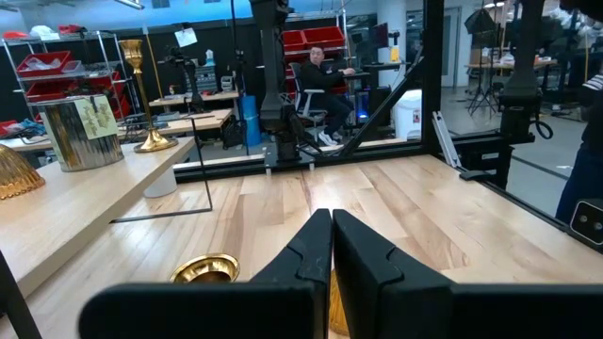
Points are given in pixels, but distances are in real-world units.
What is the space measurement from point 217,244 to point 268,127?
33.4cm

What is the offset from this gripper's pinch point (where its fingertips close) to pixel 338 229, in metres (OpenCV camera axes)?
(0.000, -0.003, -0.021)

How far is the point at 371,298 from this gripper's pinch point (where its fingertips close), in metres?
0.048

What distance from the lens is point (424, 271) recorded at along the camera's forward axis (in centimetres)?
6.2

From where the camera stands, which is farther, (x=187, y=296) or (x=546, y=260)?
(x=546, y=260)

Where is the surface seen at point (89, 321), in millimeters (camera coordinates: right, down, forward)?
(-25, 18, 36)

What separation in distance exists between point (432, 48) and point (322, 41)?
3.830 metres

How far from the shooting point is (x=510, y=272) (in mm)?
349

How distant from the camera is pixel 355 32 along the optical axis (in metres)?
4.268

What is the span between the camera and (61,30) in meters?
4.031

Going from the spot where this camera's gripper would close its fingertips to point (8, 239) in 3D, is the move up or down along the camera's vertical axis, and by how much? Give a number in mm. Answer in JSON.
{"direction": "down", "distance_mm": 31}

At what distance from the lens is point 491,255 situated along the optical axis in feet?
1.250

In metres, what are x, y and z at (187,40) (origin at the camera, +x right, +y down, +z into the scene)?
(-1.691, -1.922, 4.418)

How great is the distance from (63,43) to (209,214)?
5.367 m

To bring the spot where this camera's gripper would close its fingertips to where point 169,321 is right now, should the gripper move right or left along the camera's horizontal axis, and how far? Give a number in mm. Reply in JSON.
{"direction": "left", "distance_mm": 26}

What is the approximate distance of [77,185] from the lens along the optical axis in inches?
13.41

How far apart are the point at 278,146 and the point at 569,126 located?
4.424 metres

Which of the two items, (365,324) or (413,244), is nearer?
(365,324)

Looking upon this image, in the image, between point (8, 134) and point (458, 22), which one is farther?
point (458, 22)

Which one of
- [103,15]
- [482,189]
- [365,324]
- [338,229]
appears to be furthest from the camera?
[103,15]

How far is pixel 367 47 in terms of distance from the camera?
4200mm

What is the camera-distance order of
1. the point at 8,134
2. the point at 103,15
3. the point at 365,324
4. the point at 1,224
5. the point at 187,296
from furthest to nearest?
the point at 103,15 > the point at 8,134 > the point at 1,224 > the point at 365,324 > the point at 187,296

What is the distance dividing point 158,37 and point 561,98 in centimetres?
557.4

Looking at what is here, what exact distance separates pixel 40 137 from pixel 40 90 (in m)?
2.964

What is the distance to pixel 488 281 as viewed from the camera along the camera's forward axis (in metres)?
0.339

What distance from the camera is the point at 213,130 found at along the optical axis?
287.8 cm

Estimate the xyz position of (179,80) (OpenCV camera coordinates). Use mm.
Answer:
(-1943, -1440, 4740)
